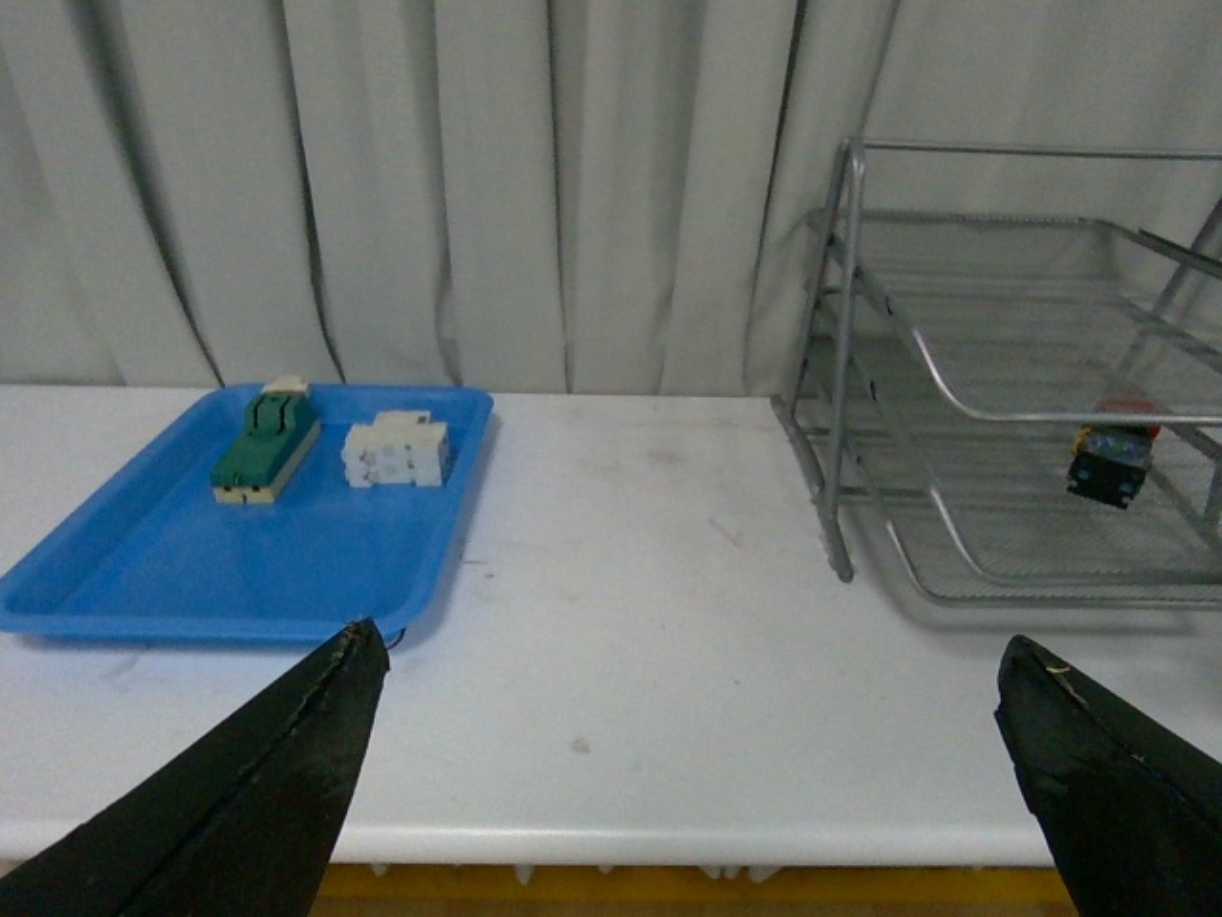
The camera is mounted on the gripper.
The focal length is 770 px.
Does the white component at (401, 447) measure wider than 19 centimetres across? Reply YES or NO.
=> NO.
